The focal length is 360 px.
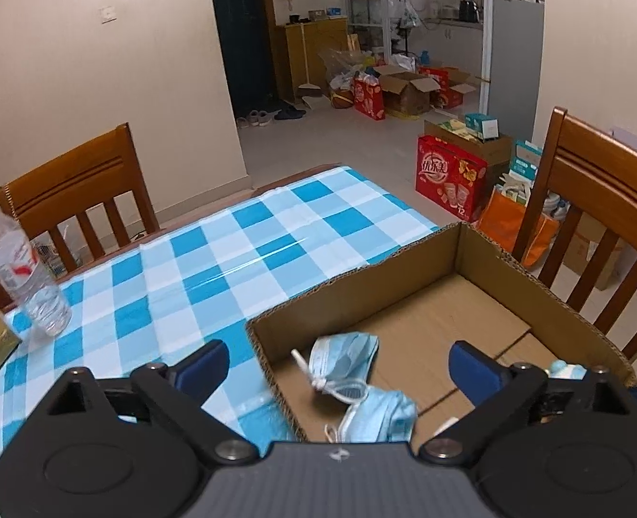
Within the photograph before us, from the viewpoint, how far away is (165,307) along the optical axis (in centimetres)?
42.3

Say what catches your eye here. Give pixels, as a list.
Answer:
- water bottle (17, 264)

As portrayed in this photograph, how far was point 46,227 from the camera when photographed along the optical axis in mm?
678

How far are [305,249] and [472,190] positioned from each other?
1341 mm

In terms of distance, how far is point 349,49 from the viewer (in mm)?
3336

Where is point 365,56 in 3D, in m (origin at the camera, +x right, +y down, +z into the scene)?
(0.464, -2.111, 3.287)

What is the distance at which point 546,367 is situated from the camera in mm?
278

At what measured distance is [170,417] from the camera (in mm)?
68

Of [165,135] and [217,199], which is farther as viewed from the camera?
[217,199]

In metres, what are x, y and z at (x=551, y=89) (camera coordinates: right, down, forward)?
(1.042, -0.774, 1.230)

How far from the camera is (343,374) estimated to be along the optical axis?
27.0 centimetres

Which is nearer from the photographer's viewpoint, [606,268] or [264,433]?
[264,433]

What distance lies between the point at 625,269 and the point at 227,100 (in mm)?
2256

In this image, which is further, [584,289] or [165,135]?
[165,135]

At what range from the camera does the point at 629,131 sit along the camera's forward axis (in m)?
0.97

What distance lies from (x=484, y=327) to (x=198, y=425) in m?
0.33

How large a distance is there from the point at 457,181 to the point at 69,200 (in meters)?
1.58

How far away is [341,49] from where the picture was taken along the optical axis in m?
3.28
